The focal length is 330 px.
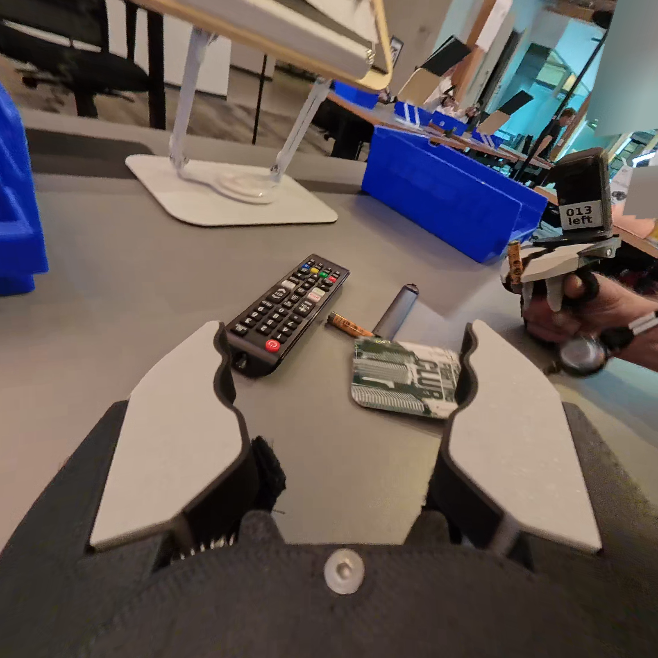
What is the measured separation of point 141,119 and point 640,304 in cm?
361.0

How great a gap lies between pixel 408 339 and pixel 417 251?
22.1 centimetres

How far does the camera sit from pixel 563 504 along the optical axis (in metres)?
0.058

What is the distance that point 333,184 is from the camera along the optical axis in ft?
1.960

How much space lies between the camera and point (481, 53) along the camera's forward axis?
3.856m

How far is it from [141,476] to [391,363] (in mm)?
209

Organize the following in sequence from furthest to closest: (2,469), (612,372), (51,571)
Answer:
1. (612,372)
2. (2,469)
3. (51,571)

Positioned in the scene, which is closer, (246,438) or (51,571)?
(51,571)

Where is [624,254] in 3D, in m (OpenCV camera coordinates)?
(1.361, -0.341, 1.472)

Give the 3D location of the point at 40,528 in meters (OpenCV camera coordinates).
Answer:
(-0.051, 0.035, 0.059)

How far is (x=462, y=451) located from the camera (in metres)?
0.069

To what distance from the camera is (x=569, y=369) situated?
333mm

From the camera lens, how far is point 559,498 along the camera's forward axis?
0.194 ft

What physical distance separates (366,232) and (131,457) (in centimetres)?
45.2

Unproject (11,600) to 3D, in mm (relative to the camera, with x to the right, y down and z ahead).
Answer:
(-47, 41, 50)

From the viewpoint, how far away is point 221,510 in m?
0.067

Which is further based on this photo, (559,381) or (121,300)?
(559,381)

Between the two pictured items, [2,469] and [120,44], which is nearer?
[2,469]

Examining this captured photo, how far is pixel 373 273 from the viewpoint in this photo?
1.279 feet

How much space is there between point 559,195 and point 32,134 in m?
0.581

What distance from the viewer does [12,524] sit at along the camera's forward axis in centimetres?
13.1

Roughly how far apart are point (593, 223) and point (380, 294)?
246mm

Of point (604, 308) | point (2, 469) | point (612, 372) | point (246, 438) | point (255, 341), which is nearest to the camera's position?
point (246, 438)
